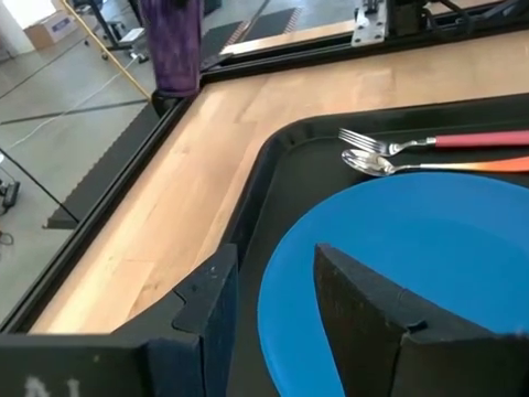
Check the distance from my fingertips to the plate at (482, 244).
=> 24.1 centimeters
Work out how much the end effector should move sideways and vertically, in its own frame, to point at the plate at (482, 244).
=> right by 17.3 centimeters / down by 7.0 centimeters
